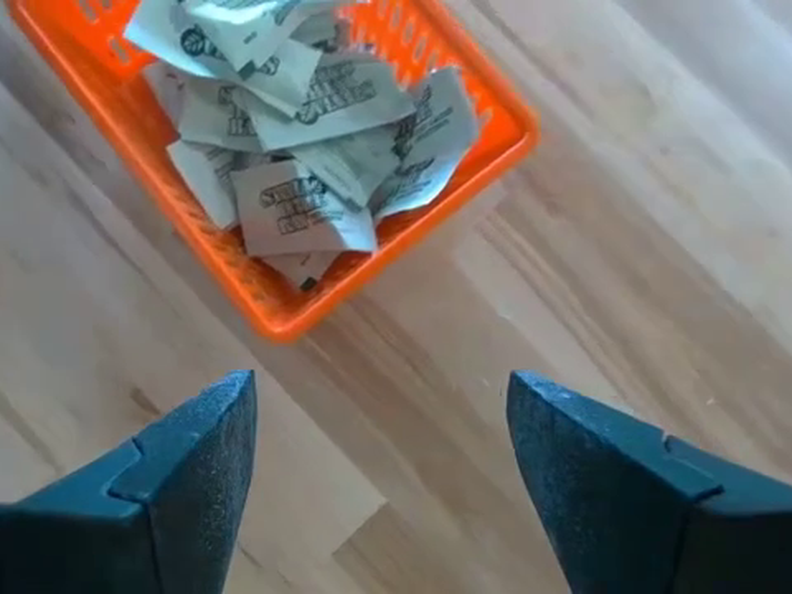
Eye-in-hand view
[request] Gripper needs to go left or right to reach the orange bin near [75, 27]?
[reply] left
[request] Euclidean distance, fingertips → the sweetener packet near [357, 101], in centimetres?
[reply] 12.9 centimetres
[request] Gripper-frame vertical error to the orange bin, in centimetres?
[reply] up 8.1 centimetres
